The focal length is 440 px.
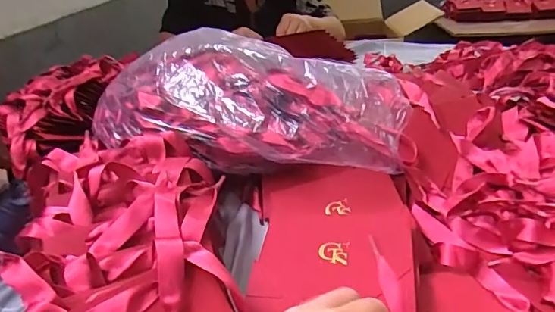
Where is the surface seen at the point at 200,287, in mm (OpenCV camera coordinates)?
(-59, 100, 337)

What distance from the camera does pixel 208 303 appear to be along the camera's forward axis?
1.097 ft

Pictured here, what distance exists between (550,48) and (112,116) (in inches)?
33.38

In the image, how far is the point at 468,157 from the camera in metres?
0.522

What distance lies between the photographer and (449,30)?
2606mm

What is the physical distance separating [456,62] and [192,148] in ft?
2.199

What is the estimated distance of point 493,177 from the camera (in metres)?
0.491

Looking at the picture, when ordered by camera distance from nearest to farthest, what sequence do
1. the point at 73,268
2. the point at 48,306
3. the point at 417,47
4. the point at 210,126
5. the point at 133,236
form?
the point at 48,306 < the point at 73,268 < the point at 133,236 < the point at 210,126 < the point at 417,47

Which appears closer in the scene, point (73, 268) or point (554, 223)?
point (73, 268)

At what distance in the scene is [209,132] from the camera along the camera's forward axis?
516 millimetres

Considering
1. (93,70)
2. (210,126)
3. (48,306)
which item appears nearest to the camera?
(48,306)

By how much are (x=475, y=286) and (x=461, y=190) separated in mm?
143

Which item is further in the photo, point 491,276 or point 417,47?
point 417,47

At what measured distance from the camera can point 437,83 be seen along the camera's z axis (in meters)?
0.683

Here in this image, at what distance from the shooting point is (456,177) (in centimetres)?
51.7

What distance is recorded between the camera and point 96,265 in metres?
0.362

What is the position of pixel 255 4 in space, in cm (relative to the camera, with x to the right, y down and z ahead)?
(-6.4, -43.7, 127.3)

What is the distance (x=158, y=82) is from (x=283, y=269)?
282 millimetres

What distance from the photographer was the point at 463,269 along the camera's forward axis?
15.79 inches

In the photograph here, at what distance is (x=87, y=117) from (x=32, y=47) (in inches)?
12.81

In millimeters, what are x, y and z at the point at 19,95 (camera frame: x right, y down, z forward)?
(-457, -108, 785)

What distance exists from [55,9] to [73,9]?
0.245 feet

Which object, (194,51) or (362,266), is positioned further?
(194,51)
